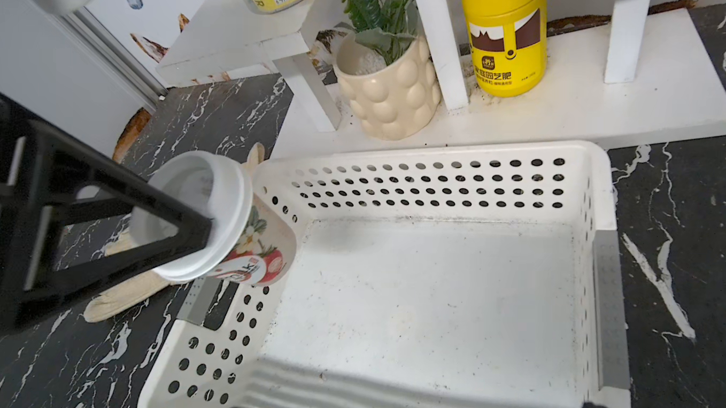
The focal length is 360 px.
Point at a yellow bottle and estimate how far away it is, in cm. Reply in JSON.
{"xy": [503, 11], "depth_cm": 30.2}
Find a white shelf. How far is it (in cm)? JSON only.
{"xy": [585, 110], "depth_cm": 33.7}
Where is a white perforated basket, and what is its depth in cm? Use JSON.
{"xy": [419, 295], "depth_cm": 30.9}
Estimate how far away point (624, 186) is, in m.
0.305
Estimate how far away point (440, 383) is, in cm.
26.8
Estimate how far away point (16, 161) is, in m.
0.127
